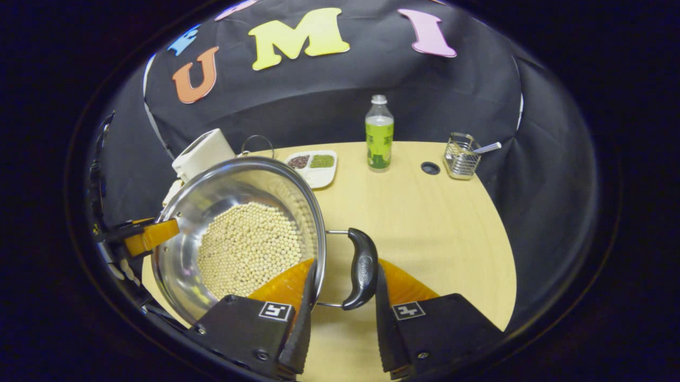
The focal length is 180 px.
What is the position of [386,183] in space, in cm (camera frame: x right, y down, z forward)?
(11.2, -2.1, 40.3)

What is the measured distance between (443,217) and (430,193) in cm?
7.5

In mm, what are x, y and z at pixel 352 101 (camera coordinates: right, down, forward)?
(42, -358, 529)

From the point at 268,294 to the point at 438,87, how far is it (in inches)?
28.63

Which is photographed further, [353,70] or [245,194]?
[353,70]

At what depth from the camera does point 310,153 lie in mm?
502

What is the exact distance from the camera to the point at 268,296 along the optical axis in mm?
76

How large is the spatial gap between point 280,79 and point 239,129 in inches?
11.70

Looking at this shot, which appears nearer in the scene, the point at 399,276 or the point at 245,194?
the point at 399,276

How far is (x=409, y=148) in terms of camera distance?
0.498 metres

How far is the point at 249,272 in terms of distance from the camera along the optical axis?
17.1 cm

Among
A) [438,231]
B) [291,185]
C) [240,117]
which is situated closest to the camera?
[291,185]

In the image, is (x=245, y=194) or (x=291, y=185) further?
(x=245, y=194)

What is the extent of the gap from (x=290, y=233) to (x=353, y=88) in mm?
552

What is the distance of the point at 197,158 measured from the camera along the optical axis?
37.8cm

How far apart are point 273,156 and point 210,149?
0.763ft

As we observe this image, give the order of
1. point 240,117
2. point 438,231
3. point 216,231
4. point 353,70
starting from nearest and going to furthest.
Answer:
1. point 216,231
2. point 438,231
3. point 353,70
4. point 240,117

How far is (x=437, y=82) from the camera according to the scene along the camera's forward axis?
0.417m

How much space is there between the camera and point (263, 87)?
0.473 metres

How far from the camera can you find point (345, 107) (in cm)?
54.7

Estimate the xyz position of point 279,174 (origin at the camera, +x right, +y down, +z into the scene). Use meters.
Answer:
(-0.072, -0.022, 0.193)

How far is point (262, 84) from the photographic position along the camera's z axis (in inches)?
18.30

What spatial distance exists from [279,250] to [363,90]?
58.4cm
